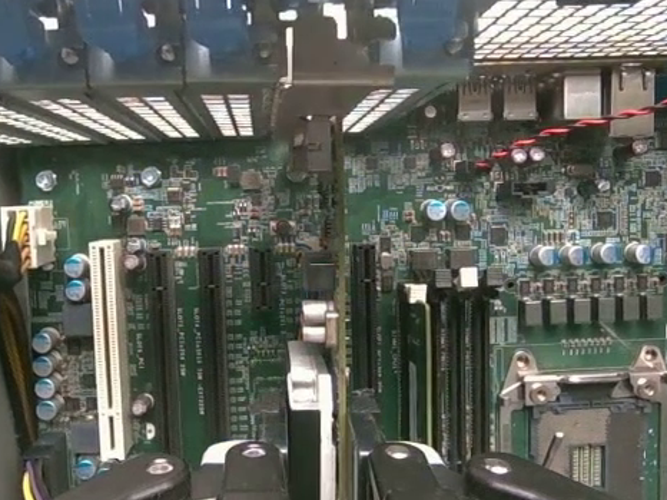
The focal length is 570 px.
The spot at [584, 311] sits 0.241 m from the camera.
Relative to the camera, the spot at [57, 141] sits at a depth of 0.200 m.
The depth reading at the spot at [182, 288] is 0.225 m.
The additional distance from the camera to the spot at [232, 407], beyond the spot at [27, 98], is 0.109 m.
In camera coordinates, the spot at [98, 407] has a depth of 0.211 m.
